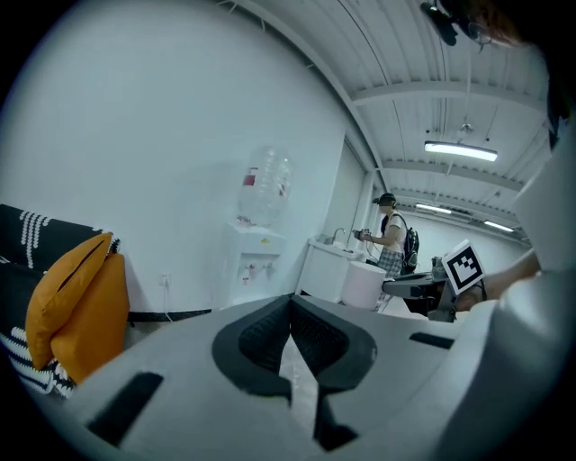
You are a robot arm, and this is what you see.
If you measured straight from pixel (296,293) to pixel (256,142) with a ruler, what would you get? ~1631 millimeters.
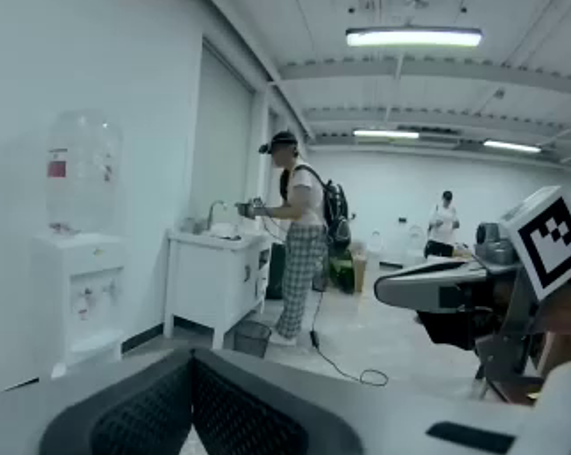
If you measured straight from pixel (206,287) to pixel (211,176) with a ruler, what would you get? ~1231 millimeters.
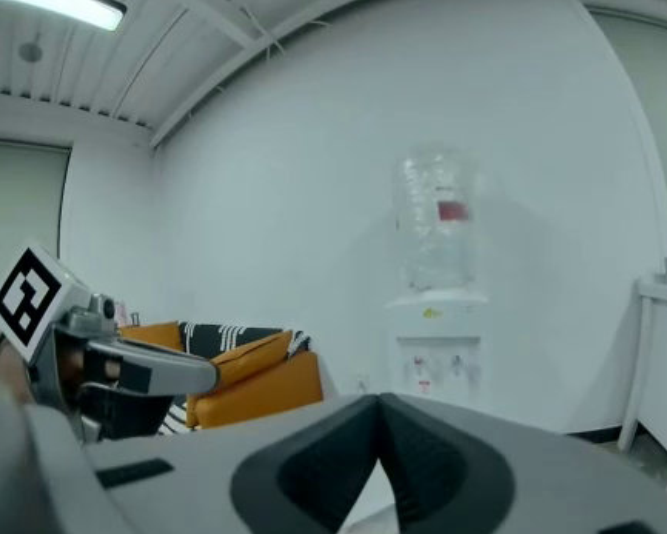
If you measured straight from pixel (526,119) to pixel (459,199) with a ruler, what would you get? ~634 millimeters.
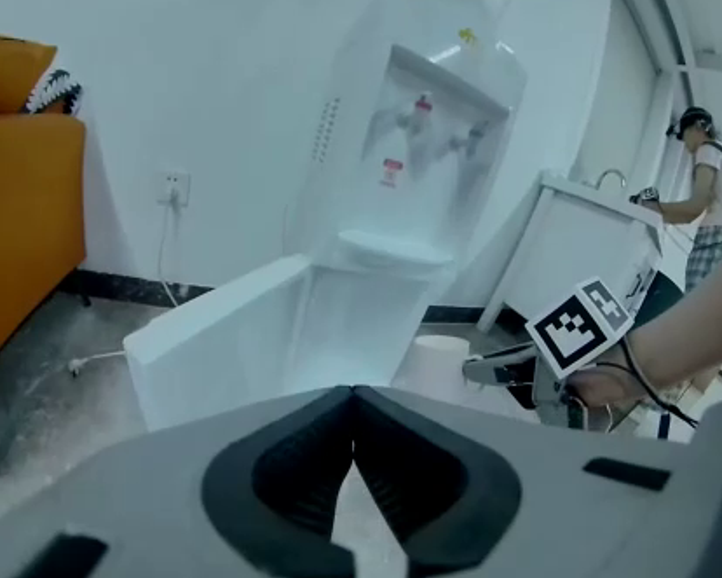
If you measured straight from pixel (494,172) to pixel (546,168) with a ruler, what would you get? ~862 millimeters.
